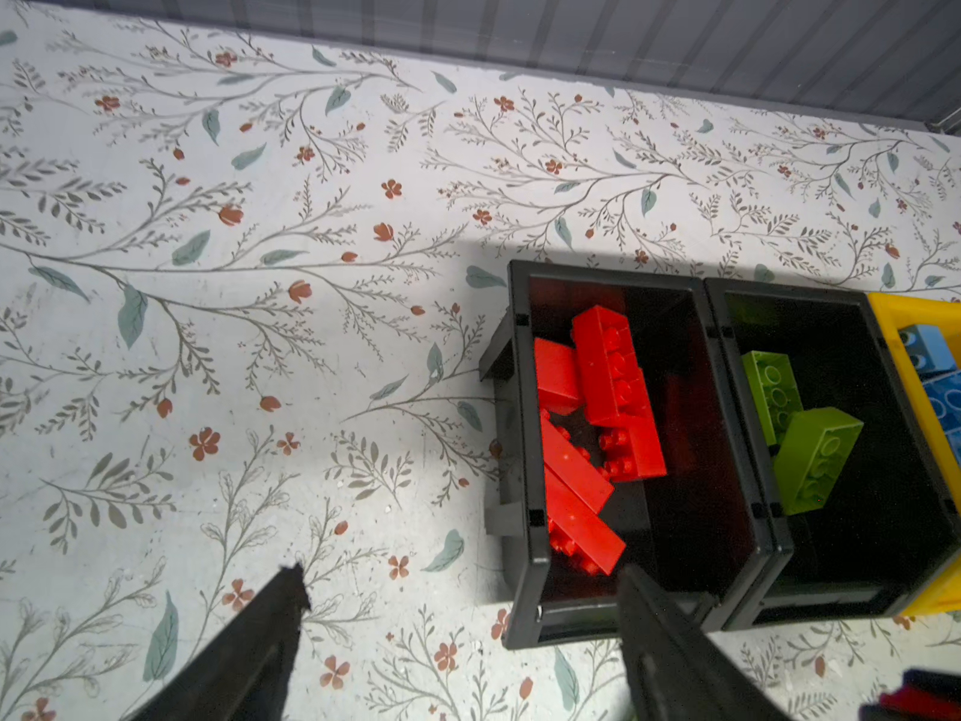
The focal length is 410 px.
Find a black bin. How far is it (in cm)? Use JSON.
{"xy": [692, 524], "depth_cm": 22.8}
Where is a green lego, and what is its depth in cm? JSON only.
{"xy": [824, 431], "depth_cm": 24.1}
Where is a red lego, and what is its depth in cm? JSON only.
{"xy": [560, 394], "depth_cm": 24.6}
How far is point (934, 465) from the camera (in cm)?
22.1
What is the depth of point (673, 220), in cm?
36.2
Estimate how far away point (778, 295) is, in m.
0.246
